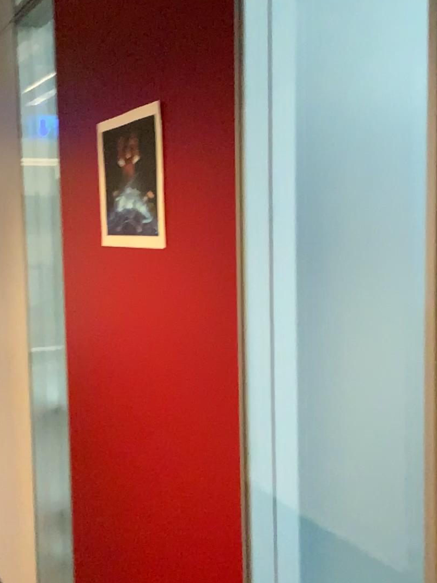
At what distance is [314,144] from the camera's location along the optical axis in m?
1.37

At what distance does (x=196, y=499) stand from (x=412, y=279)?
0.68 meters

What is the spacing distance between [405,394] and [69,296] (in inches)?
48.4

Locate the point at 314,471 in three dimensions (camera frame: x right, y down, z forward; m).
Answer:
(0.15, 0.29, 1.40)

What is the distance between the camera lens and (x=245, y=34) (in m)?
1.39

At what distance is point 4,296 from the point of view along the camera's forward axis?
321cm

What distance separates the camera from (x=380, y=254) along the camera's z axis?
123cm

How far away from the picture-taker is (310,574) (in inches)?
55.6

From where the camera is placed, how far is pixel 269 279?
1.41m

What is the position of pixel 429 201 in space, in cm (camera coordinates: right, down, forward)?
(22, -9, 94)

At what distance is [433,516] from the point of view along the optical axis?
3.20 feet

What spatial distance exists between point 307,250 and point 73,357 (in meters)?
1.00

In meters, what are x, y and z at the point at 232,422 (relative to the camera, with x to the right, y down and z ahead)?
(0.02, 0.22, 1.49)

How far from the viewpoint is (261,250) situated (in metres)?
1.41

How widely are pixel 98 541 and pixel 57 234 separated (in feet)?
3.14

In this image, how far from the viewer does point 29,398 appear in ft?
9.16

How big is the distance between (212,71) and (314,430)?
60cm
